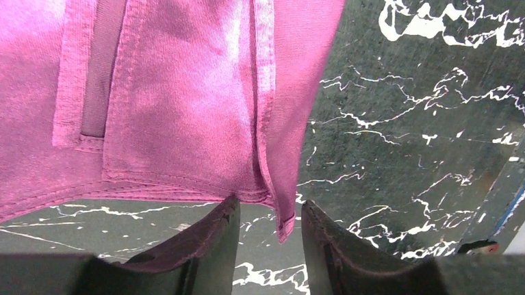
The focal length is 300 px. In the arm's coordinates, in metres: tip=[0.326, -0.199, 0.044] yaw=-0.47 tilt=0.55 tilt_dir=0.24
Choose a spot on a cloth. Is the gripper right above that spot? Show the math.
Cloth: at (152, 92)
Where the gripper would land: (266, 198)
Gap right in the picture ≈ -0.043 m
Gap up in the picture ≈ 0.056 m
Picture right, in the arm's axes = (cos(yaw), sin(yaw)) = (cos(-0.47), sin(-0.47)) = (0.892, -0.453)
Picture up, in the arm's axes = (-sin(yaw), cos(yaw)) = (0.453, 0.892)
Move = gap right · picture right + gap up · picture up = -0.043 · (0.892, -0.453) + 0.056 · (0.453, 0.892) = (-0.013, 0.069) m
New position = tip + move = (0.326, -0.199) + (-0.013, 0.069) = (0.313, -0.130) m
Length of the move = √((-0.013)² + 0.069²) = 0.070 m
Lined up (within 0.02 m)? 0.070 ≥ 0.02, so no
